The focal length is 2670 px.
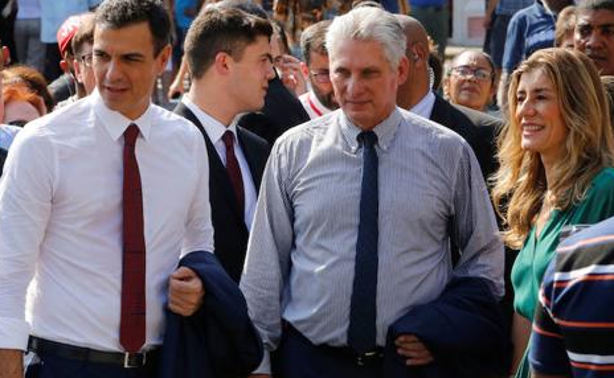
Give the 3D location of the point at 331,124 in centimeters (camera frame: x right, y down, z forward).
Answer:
(8, -22, 909)

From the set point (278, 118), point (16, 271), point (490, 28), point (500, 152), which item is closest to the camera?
point (16, 271)

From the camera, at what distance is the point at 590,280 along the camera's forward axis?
6.11 metres

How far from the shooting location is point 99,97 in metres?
8.38

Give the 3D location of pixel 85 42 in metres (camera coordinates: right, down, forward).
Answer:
(-0.86, -0.57, 10.38)

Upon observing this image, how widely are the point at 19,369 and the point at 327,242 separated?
1.38m

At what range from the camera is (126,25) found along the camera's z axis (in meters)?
8.49

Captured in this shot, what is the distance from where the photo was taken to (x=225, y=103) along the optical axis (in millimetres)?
9924

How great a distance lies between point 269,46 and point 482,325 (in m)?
2.00

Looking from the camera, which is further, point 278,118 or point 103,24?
point 278,118

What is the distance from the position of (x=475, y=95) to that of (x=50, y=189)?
5773 millimetres

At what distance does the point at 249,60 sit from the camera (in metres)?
10.1

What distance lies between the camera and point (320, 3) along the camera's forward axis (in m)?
20.8

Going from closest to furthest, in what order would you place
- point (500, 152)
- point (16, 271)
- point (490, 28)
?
point (16, 271) < point (500, 152) < point (490, 28)

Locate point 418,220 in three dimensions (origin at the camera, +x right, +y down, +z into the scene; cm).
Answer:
(37, 10, 874)

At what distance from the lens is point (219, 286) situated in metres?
8.40

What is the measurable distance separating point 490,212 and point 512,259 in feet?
3.88

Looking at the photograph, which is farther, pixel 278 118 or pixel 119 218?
pixel 278 118

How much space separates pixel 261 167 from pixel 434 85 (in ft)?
11.0

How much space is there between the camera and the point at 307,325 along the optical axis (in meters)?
8.80

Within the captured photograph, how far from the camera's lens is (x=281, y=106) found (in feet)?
40.0

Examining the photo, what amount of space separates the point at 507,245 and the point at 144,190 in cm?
140

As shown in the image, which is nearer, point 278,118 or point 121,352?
point 121,352
